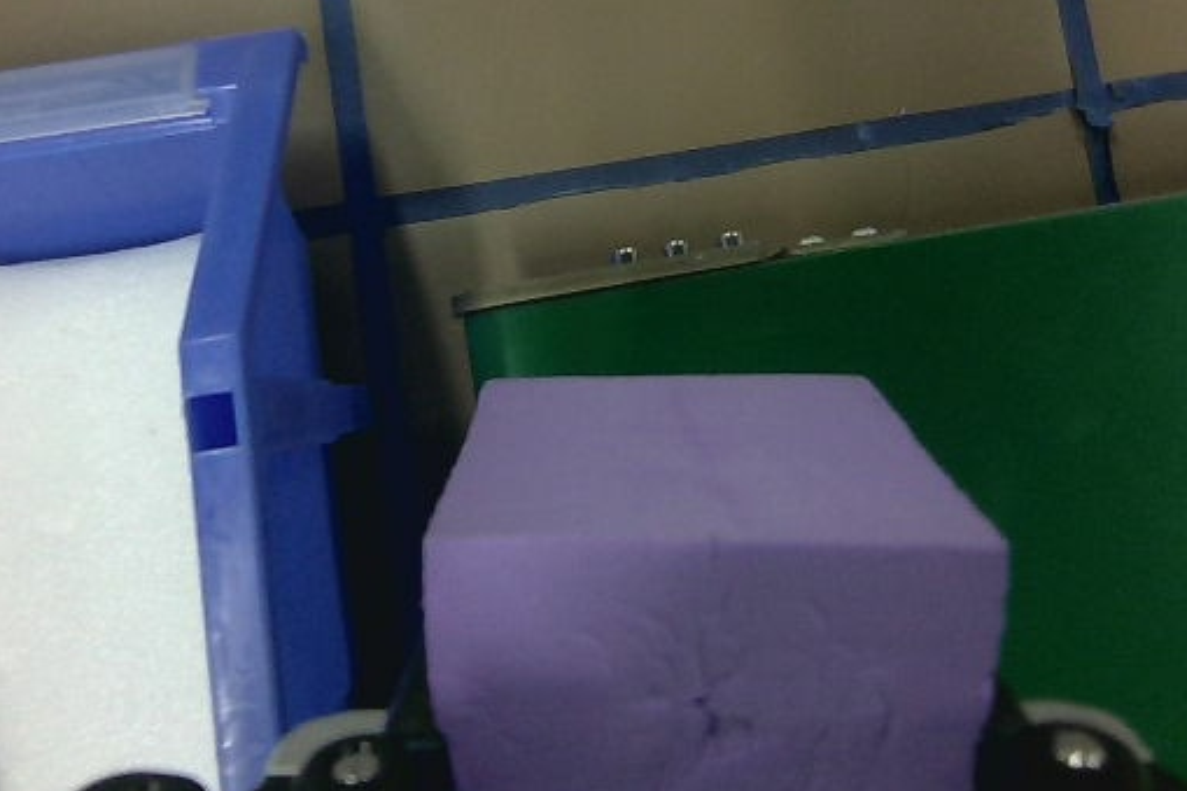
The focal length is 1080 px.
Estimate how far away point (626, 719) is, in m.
0.12
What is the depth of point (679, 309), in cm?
26.4
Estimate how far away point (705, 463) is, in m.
0.13
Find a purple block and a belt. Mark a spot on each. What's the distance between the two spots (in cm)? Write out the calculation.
Purple block: at (710, 596), depth: about 11.3 cm
Belt: at (1150, 395), depth: about 26.9 cm
Offset in the image plane: about 12.6 cm
Depth offset = 26.9 - 11.3 = 15.6 cm
Total distance = sqrt(offset in the image plane^2 + depth offset^2) = sqrt(12.6^2 + 15.6^2) = 20.1 cm
